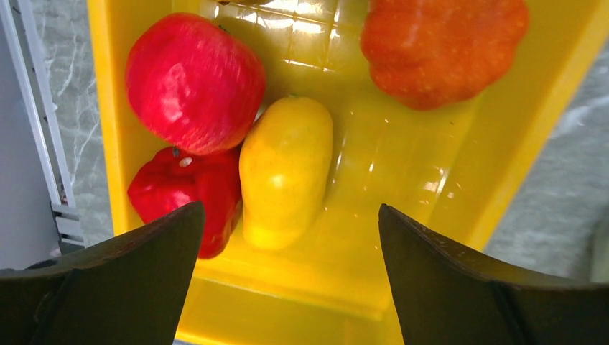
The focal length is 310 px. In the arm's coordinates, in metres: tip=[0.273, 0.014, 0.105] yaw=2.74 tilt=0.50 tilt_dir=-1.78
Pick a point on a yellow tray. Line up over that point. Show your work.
Yellow tray: pixel (503, 165)
Where the gripper would land: (302, 173)
Offset right in the picture: about 0.115 m
Offset up in the picture: about 0.012 m
Picture right, in the arm's axes = (cos(yaw), sin(yaw)) = (cos(2.74), sin(2.74)) = (-0.920, 0.391)
Picture up, in the arm's axes = (-sin(yaw), cos(yaw)) = (-0.391, -0.920)
Move = offset right * picture right + offset up * picture up = 0.115 * (-0.920, 0.391) + 0.012 * (-0.391, -0.920) = (-0.110, 0.034) m
Target = tip + move = (0.273, 0.014) + (-0.110, 0.034) = (0.163, 0.048) m
Length of the move = sqrt((-0.110)^2 + 0.034^2) = 0.115 m
Lined up to begin with (within 0.02 m)? 0.115 >= 0.02, so no
